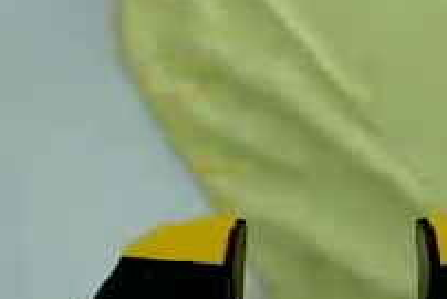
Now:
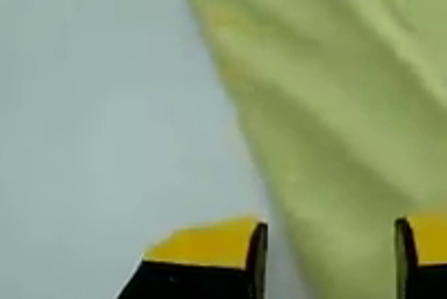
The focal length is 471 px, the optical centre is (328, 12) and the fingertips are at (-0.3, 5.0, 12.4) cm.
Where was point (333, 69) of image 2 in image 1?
[316, 192]
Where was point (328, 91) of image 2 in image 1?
[315, 214]
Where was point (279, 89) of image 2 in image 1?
[269, 219]
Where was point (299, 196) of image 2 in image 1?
out of view
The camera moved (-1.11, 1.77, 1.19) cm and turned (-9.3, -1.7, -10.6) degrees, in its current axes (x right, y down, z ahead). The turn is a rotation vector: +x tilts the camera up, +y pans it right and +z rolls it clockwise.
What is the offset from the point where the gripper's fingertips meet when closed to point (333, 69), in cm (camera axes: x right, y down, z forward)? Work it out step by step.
In image 1: (316, 192)
Lens distortion: too large to triangulate
Depth by eye ≈ 16.0 cm
Right of the camera = (x - centre x) · depth / focal length = (333 - 328) · 16.0 / 471 = 0.2 cm
Down from the camera = (y - centre y) · depth / focal length = (69 - 12) · 16.0 / 471 = 1.9 cm
From the fingertips = (right, down, depth) - fingertips = (0.2, 1.9, 16.0) - (-0.3, 5.0, 12.4) = (0.5, -3.1, 3.6) cm
Is that point where the fingertips would close? no
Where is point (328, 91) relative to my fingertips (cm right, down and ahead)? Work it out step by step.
In image 1: (315, 214)
Lens distortion: too large to triangulate
Depth by eye ≈ 15.5 cm
Right of the camera = (x - centre x) · depth / focal length = (328 - 328) · 15.5 / 471 = 0.0 cm
Down from the camera = (y - centre y) · depth / focal length = (91 - 12) · 15.5 / 471 = 2.6 cm
From the fingertips = (right, down, depth) - fingertips = (0.0, 2.6, 15.5) - (-0.3, 5.0, 12.4) = (0.3, -2.4, 3.1) cm
Is that point where the fingertips would close? no
